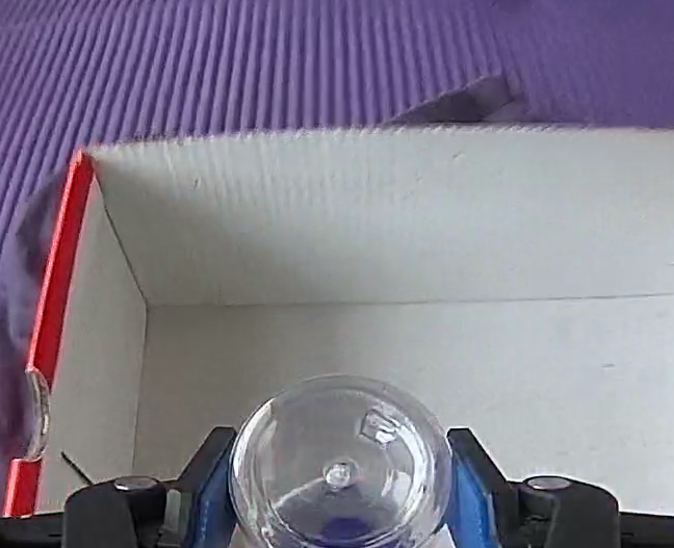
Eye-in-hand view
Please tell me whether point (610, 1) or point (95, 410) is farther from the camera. point (610, 1)
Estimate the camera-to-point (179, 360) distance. 339 mm
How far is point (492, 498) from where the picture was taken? 105 mm
